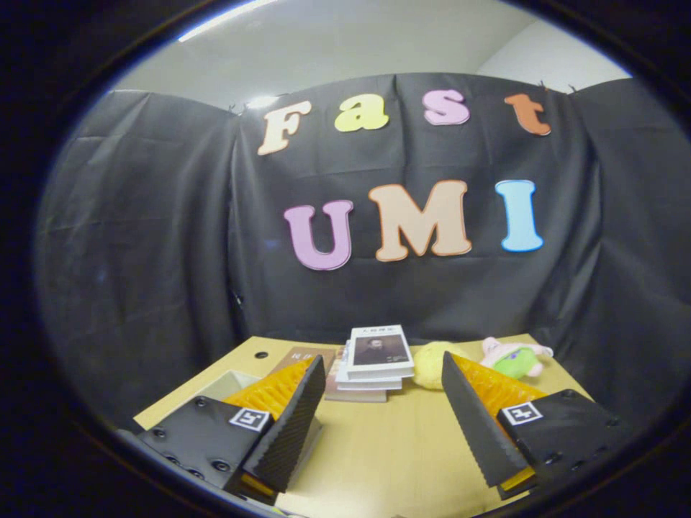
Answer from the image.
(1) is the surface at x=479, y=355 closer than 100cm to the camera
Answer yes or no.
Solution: Yes
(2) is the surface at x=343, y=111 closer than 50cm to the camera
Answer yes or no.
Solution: No
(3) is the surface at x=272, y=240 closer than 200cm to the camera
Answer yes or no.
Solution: Yes
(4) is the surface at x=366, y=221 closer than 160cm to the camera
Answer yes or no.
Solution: Yes
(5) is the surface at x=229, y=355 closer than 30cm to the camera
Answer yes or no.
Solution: No
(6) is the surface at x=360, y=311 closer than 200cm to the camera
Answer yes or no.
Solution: Yes
